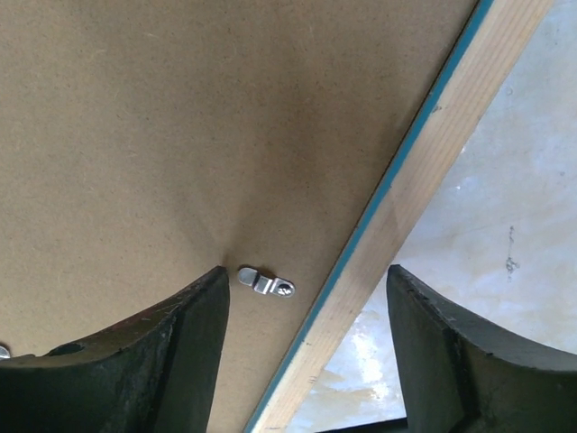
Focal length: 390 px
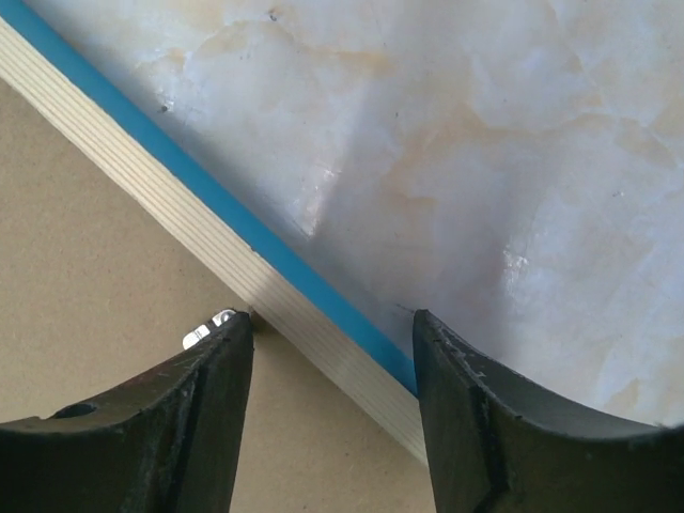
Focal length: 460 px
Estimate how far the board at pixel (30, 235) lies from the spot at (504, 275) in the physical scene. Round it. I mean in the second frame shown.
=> 6 inches.
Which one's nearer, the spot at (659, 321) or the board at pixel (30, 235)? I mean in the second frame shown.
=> The spot at (659, 321).
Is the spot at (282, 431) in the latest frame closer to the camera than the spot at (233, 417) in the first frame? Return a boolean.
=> True
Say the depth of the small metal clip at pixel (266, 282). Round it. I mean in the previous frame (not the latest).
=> 6 inches.
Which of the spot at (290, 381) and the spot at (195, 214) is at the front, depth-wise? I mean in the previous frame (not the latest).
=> The spot at (195, 214).
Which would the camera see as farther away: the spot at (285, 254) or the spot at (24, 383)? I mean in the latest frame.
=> The spot at (24, 383).
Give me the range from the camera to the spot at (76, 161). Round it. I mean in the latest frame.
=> 6 inches.
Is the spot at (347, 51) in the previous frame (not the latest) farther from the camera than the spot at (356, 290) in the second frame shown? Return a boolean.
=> False
